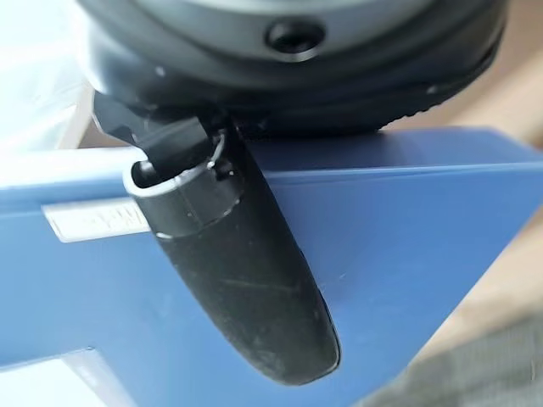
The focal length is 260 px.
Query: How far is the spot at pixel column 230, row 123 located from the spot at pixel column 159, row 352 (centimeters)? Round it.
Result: Close to 11 cm.
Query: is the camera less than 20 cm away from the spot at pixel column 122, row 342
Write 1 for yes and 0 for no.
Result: 1
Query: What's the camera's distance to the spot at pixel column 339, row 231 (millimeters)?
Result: Close to 96 mm.
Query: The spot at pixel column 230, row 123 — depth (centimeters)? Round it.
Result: 6 cm.
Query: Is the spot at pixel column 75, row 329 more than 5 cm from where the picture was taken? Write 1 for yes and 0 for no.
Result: 1
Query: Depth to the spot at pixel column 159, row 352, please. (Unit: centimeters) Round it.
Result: That's 12 cm.
